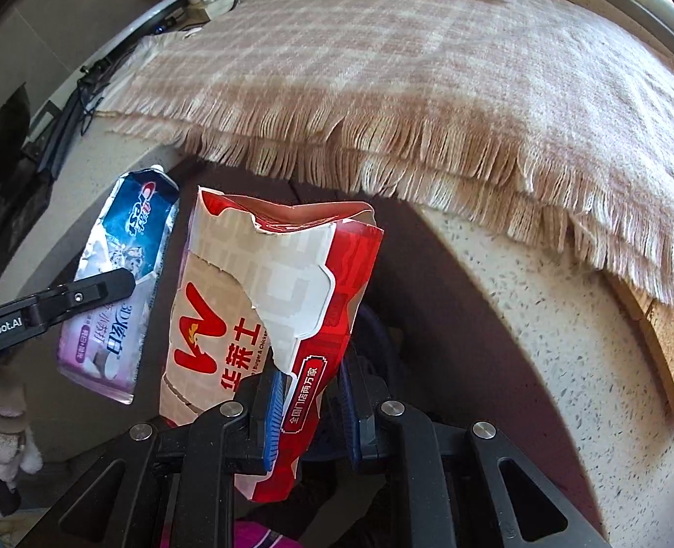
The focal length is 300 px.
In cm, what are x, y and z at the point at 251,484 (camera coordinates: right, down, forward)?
(-3.4, 8.9, 10.1)

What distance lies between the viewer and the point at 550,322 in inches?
4.08

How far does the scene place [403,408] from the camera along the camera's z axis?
3.15 inches

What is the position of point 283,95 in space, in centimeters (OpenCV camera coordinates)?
(-3.3, -11.9, 17.3)

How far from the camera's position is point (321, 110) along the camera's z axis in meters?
0.159

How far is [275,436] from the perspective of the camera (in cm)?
7.8

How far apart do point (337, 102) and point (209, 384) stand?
0.541 feet

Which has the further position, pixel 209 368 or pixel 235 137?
pixel 235 137

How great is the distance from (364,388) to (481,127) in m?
0.126

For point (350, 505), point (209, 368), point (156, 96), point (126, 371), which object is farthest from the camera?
point (350, 505)

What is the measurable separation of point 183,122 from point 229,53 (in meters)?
0.091

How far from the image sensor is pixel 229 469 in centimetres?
5.9

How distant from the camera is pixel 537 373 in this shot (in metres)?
0.099

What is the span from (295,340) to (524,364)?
0.094 m

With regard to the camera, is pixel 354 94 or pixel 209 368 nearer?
pixel 209 368

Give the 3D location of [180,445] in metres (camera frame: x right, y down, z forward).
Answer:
(-0.041, 0.046, 0.063)

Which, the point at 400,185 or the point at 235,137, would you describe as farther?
the point at 235,137

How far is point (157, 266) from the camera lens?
17.0 cm

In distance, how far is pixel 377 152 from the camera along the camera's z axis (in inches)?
5.64

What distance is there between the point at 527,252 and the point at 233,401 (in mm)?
129

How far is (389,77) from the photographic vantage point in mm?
150

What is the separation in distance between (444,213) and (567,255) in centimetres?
6.5

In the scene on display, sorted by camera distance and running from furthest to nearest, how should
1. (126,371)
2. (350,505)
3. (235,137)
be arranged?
1. (350,505)
2. (235,137)
3. (126,371)
